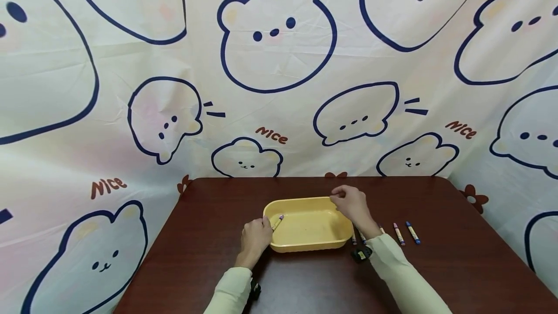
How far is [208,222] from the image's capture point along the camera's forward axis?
65.5 centimetres

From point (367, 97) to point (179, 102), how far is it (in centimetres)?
55.6

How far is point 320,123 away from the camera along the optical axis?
64.2cm

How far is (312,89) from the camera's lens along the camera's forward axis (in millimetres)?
562

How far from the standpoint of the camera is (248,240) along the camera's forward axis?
50.7 cm

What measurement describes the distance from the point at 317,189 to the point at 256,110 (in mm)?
398

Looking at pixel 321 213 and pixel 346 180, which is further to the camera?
pixel 346 180

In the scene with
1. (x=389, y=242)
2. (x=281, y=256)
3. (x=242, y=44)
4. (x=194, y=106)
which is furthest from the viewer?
(x=194, y=106)

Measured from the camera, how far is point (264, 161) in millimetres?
750

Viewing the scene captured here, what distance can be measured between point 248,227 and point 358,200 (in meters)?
0.282

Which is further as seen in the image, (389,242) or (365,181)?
(365,181)

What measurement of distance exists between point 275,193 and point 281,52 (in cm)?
52.3

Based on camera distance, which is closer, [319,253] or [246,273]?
[246,273]

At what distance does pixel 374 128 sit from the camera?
2.276 feet

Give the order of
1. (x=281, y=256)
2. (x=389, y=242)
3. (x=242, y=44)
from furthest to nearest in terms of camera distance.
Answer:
(x=281, y=256) → (x=242, y=44) → (x=389, y=242)

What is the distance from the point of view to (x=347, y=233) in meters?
0.623

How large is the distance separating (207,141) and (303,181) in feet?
1.283

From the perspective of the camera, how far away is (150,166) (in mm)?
555

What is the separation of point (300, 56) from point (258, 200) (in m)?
0.538

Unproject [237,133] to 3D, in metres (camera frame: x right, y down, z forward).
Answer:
(-0.148, -0.086, 0.667)

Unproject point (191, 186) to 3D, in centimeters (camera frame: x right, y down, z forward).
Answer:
(-36.1, 12.4, 80.7)

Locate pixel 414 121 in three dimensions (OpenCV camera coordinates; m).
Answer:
(0.414, -0.128, 0.662)

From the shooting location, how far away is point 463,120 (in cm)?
64.1
